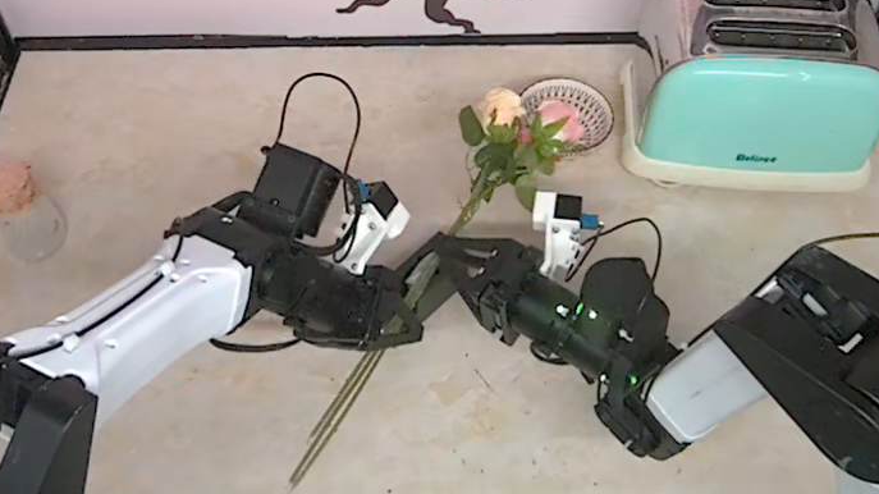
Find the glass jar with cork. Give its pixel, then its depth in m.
(32, 227), 0.988 m
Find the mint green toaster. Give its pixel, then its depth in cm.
(740, 97), 100.6 cm
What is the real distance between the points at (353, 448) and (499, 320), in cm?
20.3
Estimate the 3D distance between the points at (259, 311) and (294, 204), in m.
0.093
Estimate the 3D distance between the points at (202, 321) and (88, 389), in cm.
12.1
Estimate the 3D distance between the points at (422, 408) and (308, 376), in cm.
11.9
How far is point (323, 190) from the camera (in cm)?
74.8
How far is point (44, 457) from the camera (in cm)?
44.6
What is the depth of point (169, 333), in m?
0.564
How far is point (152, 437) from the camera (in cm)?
91.0
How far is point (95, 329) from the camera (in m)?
0.521
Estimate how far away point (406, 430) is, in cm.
90.1
